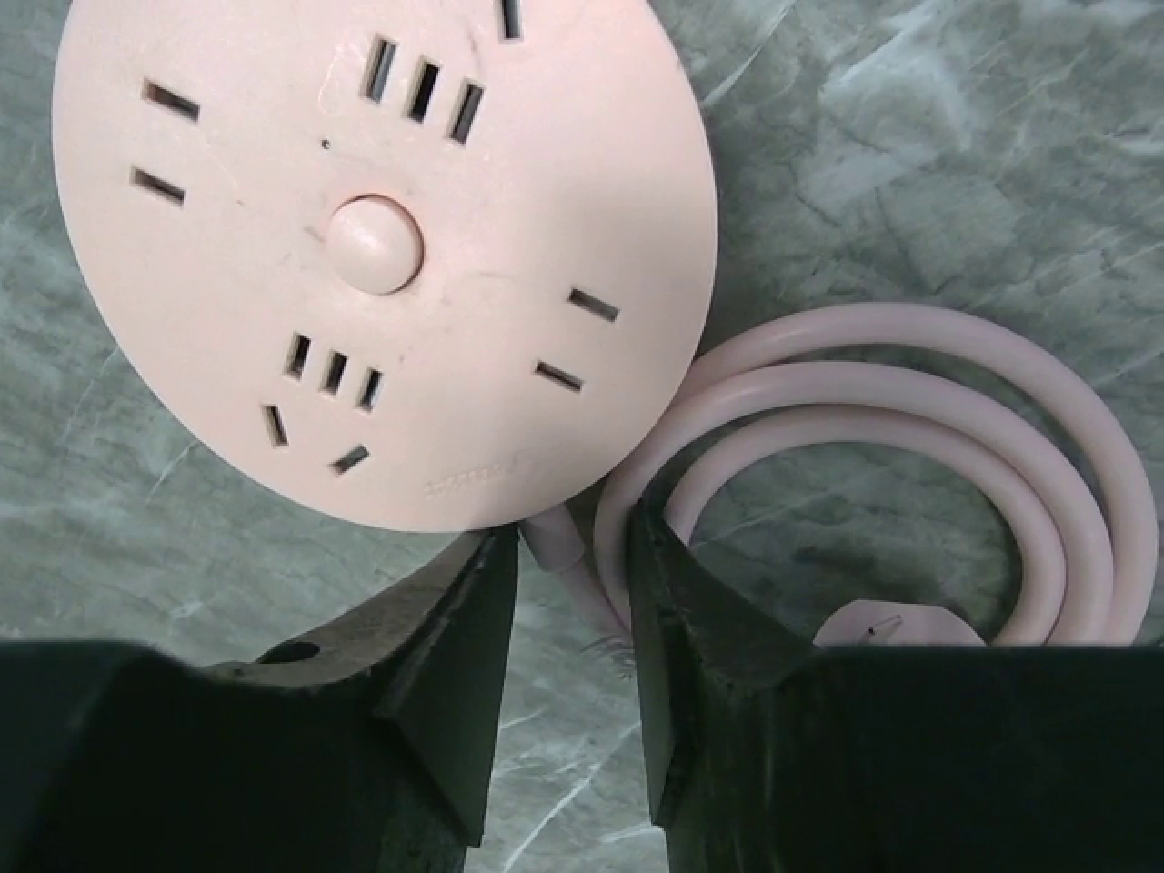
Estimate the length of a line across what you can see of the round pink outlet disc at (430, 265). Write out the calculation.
Real size ≈ 10.1 cm
Endpoints: (82, 265), (713, 265)
Size in pixels = 713 - 82 = 631 px
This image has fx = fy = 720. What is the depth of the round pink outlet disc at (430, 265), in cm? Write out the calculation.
Depth = focal length * real size / size in pixels = 720 * 10.1 / 631 = 11.5 cm
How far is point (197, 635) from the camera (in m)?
0.185
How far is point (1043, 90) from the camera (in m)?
0.111
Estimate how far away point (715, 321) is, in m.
0.133
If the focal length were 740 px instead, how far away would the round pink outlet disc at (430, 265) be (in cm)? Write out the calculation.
Depth = focal length * real size / size in pixels = 740 * 10.1 / 631 = 11.8 cm
